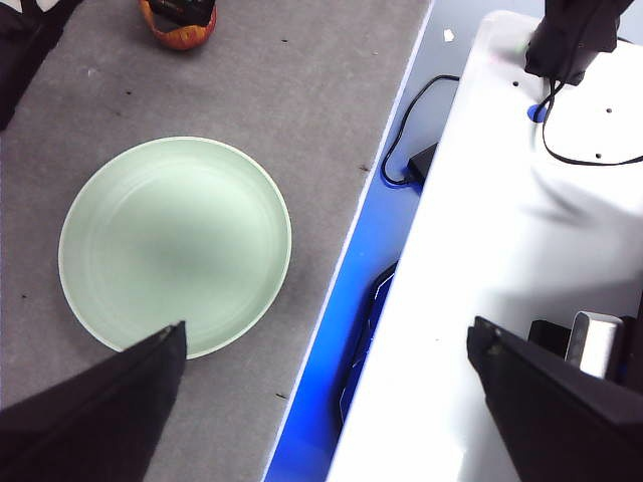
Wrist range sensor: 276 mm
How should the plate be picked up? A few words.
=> Grip it gently by the rim.
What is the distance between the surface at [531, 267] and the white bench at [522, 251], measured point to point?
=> 1.6 cm
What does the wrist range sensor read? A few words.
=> 276 mm
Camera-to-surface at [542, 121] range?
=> 44.2 cm
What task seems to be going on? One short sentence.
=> The robot seems to be moving a round reddish object near a plate.
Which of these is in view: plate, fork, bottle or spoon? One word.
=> Plate
